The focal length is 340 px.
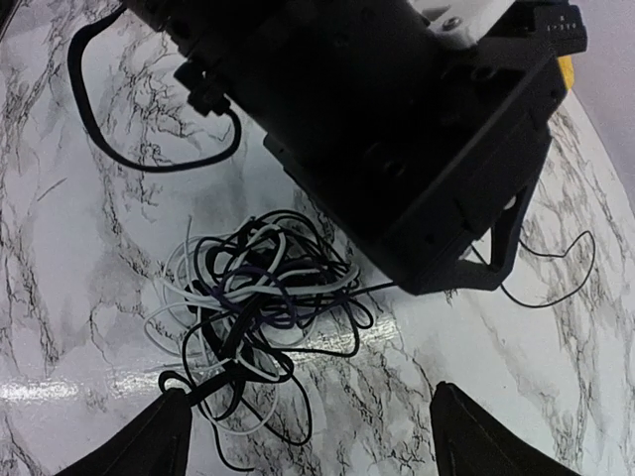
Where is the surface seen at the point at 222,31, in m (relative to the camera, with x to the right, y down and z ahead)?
(-0.019, -0.044, 0.063)

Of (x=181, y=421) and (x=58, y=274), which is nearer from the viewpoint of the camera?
(x=181, y=421)

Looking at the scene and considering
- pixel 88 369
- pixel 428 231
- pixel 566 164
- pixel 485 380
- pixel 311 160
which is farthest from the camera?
pixel 566 164

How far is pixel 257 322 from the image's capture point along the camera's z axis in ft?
0.580

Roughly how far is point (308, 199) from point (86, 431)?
8.21 inches

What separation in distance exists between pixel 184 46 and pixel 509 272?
14.9 cm

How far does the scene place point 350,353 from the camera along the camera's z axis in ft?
0.642

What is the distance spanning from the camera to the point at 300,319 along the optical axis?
19.1 centimetres

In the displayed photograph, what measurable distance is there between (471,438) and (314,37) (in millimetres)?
99

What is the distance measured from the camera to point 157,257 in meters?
0.196

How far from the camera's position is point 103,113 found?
0.731 feet

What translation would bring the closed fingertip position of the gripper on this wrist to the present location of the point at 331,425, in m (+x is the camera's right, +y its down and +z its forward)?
(0.012, 0.060, 0.086)

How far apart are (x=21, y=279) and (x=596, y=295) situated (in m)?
0.473

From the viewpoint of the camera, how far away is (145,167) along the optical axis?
0.702 ft

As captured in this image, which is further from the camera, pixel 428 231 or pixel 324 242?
pixel 324 242

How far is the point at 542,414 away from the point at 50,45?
55.7 centimetres

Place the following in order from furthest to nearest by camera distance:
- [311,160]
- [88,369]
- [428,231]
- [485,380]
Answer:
[485,380], [88,369], [311,160], [428,231]

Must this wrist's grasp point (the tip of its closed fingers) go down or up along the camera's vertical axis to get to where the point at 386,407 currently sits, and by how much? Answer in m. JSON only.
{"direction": "down", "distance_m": 0.053}

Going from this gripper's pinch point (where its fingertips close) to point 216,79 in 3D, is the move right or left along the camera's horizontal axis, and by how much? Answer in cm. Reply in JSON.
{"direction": "left", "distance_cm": 2.4}

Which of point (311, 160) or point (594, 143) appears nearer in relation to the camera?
point (311, 160)

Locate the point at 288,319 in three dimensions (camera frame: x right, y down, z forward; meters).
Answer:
(-0.012, 0.047, 0.186)

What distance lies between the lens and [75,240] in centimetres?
19.0

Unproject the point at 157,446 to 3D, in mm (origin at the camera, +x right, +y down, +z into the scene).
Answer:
(-38, 53, 69)

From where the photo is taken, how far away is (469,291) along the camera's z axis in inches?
8.68

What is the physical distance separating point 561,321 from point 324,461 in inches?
8.50

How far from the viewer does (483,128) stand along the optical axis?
0.203 feet

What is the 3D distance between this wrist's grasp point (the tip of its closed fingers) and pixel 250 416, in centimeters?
10.3
